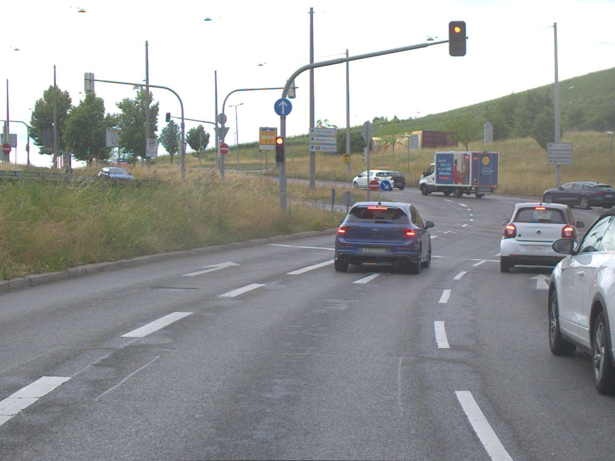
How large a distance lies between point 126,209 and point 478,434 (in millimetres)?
19482

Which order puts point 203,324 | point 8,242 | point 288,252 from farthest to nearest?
point 288,252, point 8,242, point 203,324

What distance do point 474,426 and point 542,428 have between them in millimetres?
457

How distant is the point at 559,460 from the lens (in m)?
7.77

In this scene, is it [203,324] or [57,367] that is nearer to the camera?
[57,367]

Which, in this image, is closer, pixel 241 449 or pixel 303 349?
pixel 241 449

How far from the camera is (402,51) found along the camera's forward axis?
4097 cm

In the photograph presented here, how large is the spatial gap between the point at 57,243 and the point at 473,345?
11091 millimetres

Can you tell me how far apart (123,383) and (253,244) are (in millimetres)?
24717

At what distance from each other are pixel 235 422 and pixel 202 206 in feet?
81.7

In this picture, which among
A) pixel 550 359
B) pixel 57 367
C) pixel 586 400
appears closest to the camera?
pixel 586 400

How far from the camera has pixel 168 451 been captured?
794 centimetres

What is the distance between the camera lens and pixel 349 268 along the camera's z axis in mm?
27103

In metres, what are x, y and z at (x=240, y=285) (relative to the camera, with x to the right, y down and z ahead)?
(-1.10, 0.89, 21.66)

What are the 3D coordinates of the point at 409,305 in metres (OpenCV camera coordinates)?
(1.44, 1.04, 18.50)

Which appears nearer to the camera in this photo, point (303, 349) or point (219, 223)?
point (303, 349)

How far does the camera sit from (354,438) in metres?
8.52

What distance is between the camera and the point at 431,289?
21862 millimetres

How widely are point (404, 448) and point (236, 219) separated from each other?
27.8 metres

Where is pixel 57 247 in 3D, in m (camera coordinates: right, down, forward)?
(-4.40, 0.31, 23.06)

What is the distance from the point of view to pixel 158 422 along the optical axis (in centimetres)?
886

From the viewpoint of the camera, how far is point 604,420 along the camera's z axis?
9.52m

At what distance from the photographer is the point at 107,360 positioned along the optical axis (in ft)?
39.4
